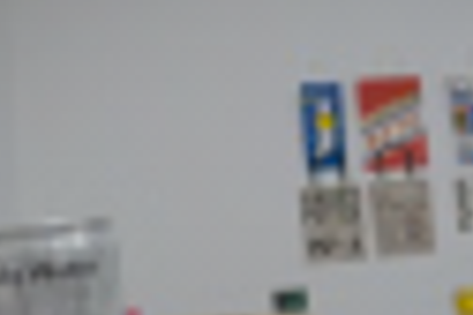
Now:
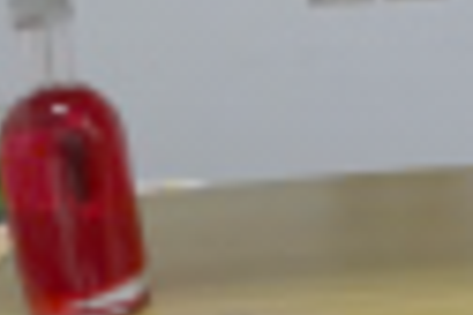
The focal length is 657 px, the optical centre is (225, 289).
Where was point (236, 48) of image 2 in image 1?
[235, 304]
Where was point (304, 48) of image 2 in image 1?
hidden
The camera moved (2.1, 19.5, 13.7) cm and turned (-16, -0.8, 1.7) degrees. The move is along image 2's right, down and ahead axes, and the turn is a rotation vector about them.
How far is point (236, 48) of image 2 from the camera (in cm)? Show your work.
In image 1: (235, 304)
Lens distortion: too large to triangulate
Depth by eye: about 187.9 cm
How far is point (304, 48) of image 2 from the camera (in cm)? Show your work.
In image 1: hidden, so can't triangulate
Depth by eye: about 185.6 cm
